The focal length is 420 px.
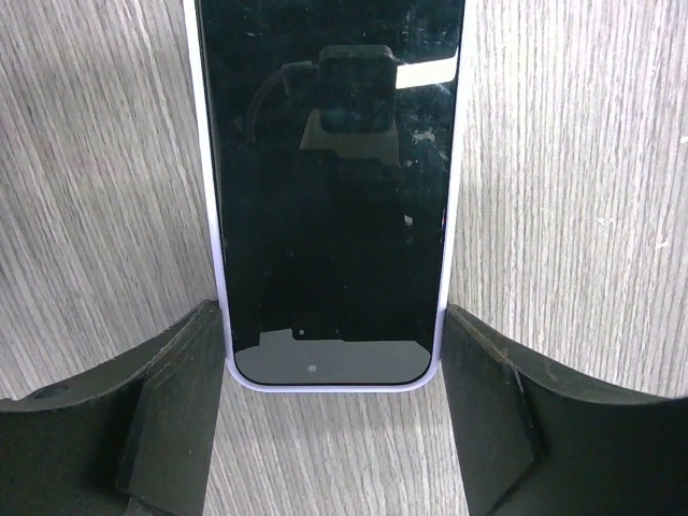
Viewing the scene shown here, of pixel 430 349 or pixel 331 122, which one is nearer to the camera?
pixel 331 122

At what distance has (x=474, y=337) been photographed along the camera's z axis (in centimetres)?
11.0

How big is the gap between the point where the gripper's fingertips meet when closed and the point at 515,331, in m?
0.067

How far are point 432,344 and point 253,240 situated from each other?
2.68 inches

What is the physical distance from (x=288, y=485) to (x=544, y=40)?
0.630ft

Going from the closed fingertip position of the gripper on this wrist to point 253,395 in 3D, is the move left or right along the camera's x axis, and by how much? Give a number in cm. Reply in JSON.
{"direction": "left", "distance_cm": 3.3}

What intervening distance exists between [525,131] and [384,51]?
0.168ft

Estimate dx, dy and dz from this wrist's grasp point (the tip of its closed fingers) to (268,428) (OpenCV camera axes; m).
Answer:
(-0.028, 0.050, 0.023)

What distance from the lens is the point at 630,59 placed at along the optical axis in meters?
0.122

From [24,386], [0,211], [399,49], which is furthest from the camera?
[24,386]

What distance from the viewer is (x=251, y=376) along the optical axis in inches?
5.67

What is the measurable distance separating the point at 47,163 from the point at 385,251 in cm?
11.1

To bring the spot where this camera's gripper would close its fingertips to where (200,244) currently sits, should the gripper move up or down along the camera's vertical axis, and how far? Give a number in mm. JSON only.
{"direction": "up", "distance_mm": 24}

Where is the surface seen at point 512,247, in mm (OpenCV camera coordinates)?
(57, -4, 143)

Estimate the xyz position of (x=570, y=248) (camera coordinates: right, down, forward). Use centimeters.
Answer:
(7.7, -0.4, 14.3)

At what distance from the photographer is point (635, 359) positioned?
15.9cm

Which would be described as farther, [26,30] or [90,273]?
[90,273]

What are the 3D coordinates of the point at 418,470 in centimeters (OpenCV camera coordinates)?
(3.2, 9.0, 18.0)

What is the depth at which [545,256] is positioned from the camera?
0.144 metres

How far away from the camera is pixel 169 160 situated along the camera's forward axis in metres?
0.133

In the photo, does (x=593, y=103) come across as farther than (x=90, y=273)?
No

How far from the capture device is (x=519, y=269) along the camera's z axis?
14.6cm

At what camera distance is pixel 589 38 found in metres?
0.120

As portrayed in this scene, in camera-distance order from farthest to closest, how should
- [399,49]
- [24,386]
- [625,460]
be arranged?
1. [24,386]
2. [399,49]
3. [625,460]

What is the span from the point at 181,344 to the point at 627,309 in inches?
5.91

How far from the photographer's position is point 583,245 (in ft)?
0.468

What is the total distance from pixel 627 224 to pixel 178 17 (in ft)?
0.505
